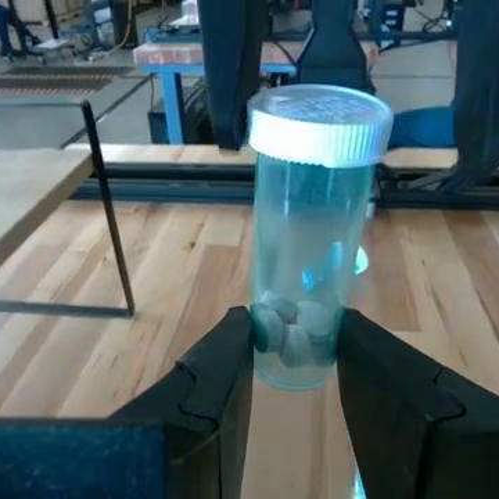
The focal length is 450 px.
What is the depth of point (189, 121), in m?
1.70
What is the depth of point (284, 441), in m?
0.28
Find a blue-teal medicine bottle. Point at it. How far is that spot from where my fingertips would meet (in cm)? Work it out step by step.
Where the fingertips would meet: pixel (302, 332), depth ≈ 11.0 cm
Blue-teal medicine bottle: pixel (318, 124), depth ≈ 7.4 cm
Forward = object depth − fingertip depth = 7.4 − 11.0 = -3.6 cm
Right of the fingertips ≈ -0.1 cm
Down from the fingertips ≈ -4.0 cm
Total distance = √(forward² + right² + down²) = √((-3.6)² + (-0.1)² + (-4.0)²) = 5.4 cm
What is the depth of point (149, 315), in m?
0.38
